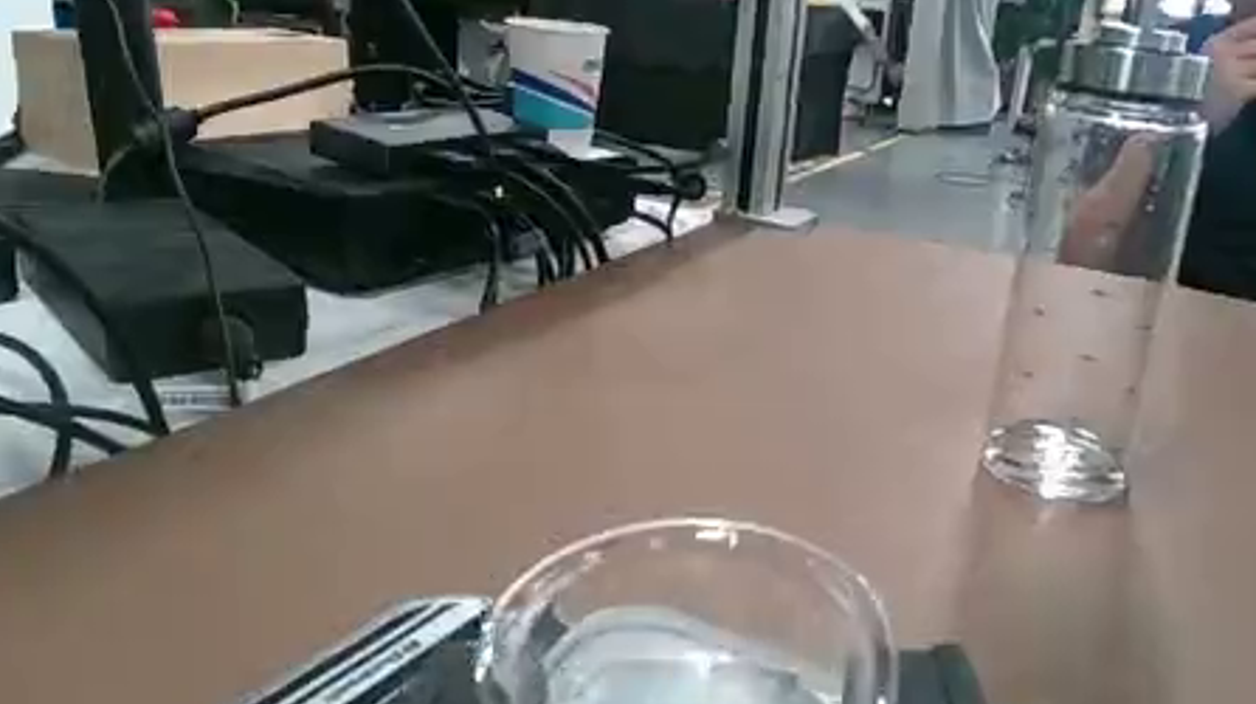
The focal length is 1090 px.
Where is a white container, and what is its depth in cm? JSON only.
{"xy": [559, 54], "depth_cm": 71.8}
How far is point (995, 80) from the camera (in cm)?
650.1
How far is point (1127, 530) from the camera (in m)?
0.394
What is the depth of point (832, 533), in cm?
37.2
